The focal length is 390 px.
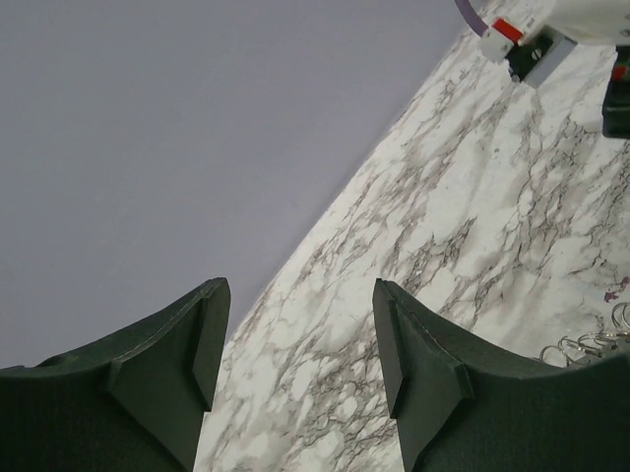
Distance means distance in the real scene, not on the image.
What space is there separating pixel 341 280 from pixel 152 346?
1.614ft

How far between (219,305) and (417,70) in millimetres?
746

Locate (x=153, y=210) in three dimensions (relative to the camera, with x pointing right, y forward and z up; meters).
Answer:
(-0.272, 0.632, 0.049)

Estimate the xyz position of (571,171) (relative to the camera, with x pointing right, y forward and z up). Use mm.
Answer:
(254, 383, 70)

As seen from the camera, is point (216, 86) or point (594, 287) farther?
point (216, 86)

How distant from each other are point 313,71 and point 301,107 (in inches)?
2.57

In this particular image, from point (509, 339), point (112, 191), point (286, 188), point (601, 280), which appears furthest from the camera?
point (286, 188)

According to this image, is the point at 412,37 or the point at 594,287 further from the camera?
the point at 412,37

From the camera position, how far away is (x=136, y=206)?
62.0 centimetres

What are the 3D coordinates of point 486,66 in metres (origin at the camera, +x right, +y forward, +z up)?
(0.270, 0.614, 0.280)

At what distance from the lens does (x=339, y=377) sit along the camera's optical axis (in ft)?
1.498

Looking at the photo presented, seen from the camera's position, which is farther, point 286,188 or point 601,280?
point 286,188

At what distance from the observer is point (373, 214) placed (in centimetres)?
60.7

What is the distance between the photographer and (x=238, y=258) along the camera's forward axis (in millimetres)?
710

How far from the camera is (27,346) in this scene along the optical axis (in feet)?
2.008

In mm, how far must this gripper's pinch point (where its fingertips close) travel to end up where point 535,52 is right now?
202

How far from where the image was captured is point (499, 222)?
41.3 centimetres

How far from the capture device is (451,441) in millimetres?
69

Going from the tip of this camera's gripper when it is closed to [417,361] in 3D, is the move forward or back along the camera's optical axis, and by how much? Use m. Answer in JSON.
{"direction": "back", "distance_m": 0.060}

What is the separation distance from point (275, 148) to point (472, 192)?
355mm

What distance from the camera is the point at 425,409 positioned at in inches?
3.23

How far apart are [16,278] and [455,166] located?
669mm

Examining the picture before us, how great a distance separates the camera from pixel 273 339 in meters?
0.610

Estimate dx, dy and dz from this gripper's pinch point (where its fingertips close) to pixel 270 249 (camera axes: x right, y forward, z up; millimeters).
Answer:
(-84, 581, 3)

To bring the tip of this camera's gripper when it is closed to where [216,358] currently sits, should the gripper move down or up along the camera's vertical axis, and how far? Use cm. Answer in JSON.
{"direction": "down", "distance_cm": 2.1}

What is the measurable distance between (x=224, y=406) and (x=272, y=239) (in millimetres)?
296

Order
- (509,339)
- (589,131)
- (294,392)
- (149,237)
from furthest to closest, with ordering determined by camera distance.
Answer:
(149,237), (294,392), (589,131), (509,339)
